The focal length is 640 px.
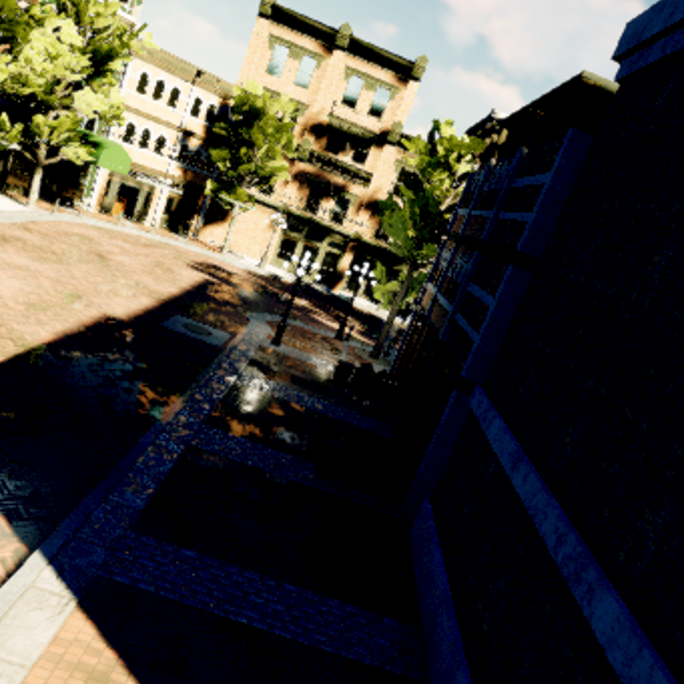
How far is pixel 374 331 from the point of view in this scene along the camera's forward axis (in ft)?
116

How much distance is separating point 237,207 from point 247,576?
33.0m

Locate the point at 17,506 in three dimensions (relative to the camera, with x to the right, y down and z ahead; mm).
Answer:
(-4945, 2529, 9829)

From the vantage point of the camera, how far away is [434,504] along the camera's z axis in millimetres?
12733

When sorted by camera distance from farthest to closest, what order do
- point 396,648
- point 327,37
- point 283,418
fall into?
point 327,37, point 283,418, point 396,648

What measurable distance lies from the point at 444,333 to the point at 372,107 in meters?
28.4

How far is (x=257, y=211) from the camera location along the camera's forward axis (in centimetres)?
4293

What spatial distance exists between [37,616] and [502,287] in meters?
9.86

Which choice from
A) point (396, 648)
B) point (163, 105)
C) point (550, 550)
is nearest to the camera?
point (550, 550)

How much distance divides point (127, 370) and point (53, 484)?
632cm

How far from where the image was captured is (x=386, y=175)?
139 ft

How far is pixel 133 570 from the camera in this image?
9.13 meters

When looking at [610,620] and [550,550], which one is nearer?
[610,620]

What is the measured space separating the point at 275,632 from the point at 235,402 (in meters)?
8.73

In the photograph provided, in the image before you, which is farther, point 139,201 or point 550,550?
point 139,201

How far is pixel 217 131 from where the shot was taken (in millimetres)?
38006

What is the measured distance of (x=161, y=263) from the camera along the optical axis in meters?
31.7

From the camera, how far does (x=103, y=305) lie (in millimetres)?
21415

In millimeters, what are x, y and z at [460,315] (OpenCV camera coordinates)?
(3113, -653, 16695)

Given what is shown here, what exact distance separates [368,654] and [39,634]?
14.6ft

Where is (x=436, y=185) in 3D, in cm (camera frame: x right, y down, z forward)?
(391, -636, 2656)

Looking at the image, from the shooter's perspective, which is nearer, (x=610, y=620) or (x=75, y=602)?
(x=610, y=620)

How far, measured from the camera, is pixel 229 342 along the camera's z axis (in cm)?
2285
